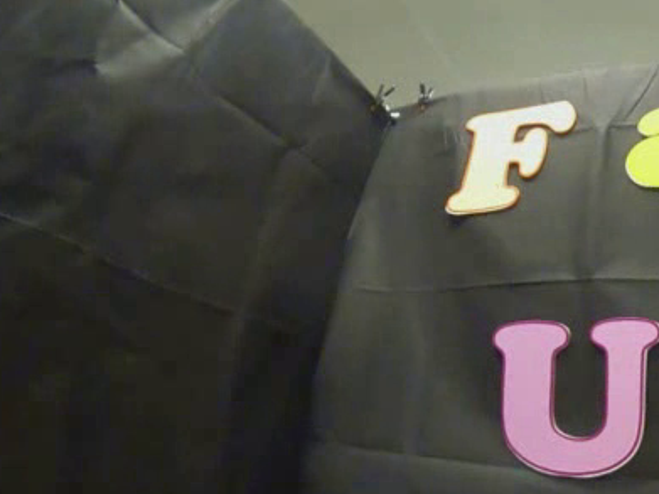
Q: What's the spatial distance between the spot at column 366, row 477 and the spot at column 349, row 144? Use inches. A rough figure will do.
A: Roughly 30 in in a straight line.
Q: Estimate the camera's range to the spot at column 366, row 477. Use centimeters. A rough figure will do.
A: Estimated at 95 cm.
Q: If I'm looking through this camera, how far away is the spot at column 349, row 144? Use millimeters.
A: It's roughly 1163 mm from the lens.
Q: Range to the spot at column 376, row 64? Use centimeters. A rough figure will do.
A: 203 cm or so.
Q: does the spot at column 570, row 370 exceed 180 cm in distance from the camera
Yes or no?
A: No.
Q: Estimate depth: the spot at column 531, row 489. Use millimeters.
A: Its depth is about 720 mm.
